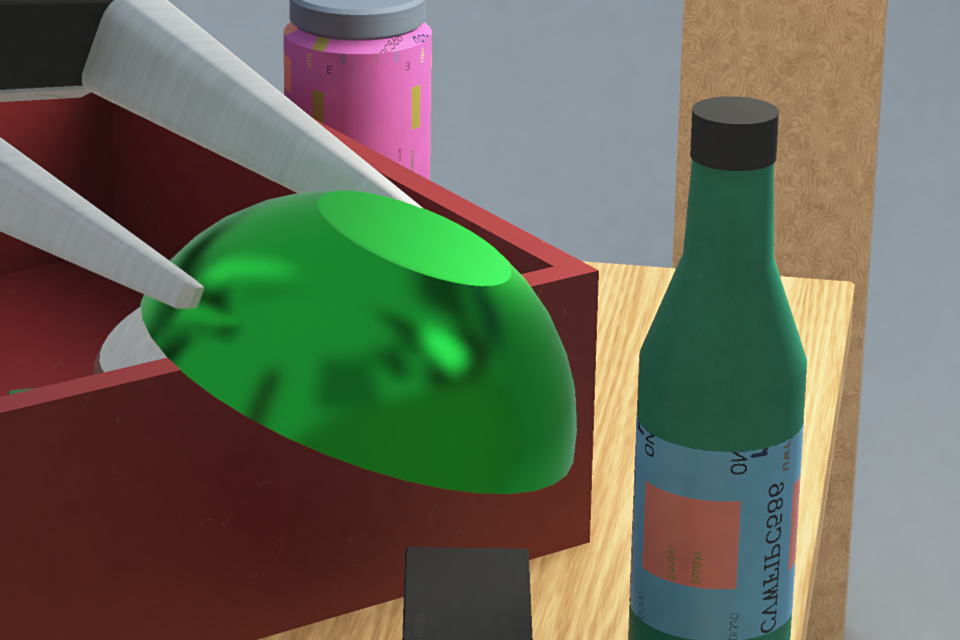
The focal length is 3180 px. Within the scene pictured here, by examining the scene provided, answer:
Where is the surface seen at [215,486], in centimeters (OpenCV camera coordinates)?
(-9.9, 6.2, 118.6)

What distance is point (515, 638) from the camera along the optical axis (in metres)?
1.142

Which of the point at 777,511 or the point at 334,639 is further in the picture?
the point at 334,639

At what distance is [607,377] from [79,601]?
36.7 cm

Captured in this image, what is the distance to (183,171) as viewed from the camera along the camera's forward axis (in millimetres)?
1513

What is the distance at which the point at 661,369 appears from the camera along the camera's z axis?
111.5cm

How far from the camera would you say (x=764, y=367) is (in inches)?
43.58

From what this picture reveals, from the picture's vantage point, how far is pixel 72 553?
1159mm

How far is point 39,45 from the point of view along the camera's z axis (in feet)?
2.113

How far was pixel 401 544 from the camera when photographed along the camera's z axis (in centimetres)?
124.7

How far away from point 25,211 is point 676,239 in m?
2.083

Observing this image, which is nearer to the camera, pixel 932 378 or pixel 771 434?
pixel 771 434

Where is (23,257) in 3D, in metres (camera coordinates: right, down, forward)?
(-0.224, -0.031, 1.562)

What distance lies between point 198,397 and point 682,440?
0.599 ft

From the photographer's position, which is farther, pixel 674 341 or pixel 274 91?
pixel 674 341

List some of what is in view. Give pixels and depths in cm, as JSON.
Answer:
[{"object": "bowl", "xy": [377, 341], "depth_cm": 54.5}]

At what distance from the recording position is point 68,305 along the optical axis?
152.3 cm

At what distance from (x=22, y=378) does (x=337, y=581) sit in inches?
10.54
